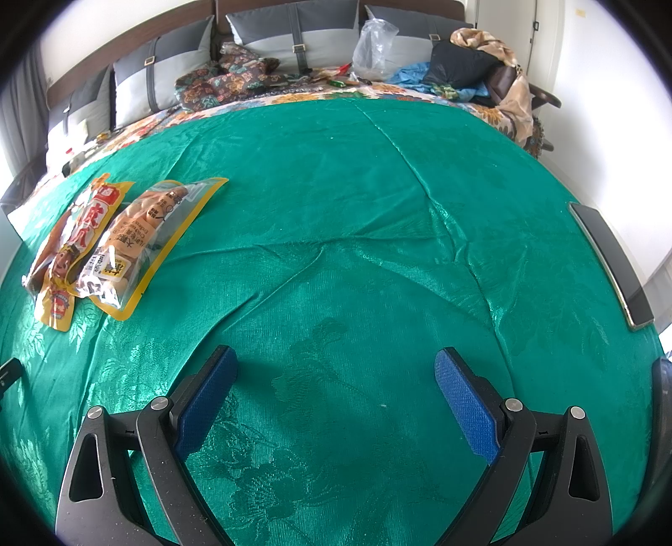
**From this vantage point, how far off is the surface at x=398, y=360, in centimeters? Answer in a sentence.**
The z-distance from the camera to the surface at x=398, y=360 is 11 centimeters.

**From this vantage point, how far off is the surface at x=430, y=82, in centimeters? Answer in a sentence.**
The z-distance from the camera to the surface at x=430, y=82 is 74 centimeters.

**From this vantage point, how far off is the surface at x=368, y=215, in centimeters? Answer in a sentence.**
The z-distance from the camera to the surface at x=368, y=215 is 17 centimeters.

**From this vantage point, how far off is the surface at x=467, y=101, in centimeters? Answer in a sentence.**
The z-distance from the camera to the surface at x=467, y=101 is 69 centimeters.

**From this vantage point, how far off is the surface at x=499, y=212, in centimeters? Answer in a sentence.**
The z-distance from the camera to the surface at x=499, y=212 is 18 centimeters.

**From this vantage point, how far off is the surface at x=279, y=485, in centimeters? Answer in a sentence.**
The z-distance from the camera to the surface at x=279, y=485 is 8 centimeters.

